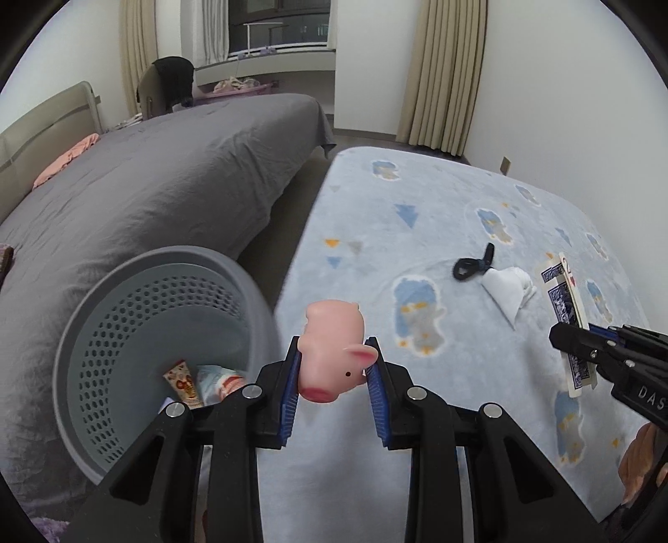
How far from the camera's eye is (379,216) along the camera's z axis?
0.32 m

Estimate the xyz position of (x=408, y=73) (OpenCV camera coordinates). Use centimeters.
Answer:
(52.2, -144.8, 130.8)

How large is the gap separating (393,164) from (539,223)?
0.30 meters

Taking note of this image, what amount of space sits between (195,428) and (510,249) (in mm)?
380

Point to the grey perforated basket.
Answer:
(104, 334)

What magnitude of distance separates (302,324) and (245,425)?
15.0cm

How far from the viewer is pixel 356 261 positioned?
0.26m

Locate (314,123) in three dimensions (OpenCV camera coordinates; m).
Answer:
(-0.090, -0.687, 0.979)

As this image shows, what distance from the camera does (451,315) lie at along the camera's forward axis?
0.22 m

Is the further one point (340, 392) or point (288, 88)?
point (288, 88)

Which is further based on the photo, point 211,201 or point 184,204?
point 211,201

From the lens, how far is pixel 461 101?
4.347 feet

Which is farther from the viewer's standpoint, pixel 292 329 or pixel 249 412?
pixel 292 329

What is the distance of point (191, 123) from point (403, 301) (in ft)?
3.03

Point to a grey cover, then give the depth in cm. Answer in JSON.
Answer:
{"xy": [167, 176], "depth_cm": 38.7}

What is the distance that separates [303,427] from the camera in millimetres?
155

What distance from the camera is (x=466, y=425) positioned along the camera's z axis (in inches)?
2.53

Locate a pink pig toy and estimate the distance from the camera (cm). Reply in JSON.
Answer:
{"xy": [332, 353], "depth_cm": 9.8}

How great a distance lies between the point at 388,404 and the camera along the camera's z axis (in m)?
0.07

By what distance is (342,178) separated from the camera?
0.39 m
